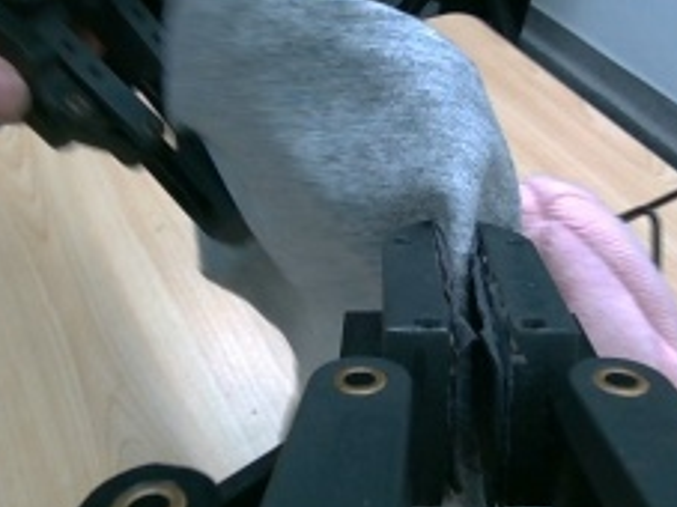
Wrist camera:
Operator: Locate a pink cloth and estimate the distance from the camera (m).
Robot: 603,272, 0.211m
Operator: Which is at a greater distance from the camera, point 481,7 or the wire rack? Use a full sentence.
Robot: I don't see any wire rack in this image.
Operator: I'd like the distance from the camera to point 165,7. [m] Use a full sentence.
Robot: Point 165,7 sits 0.228m from the camera.
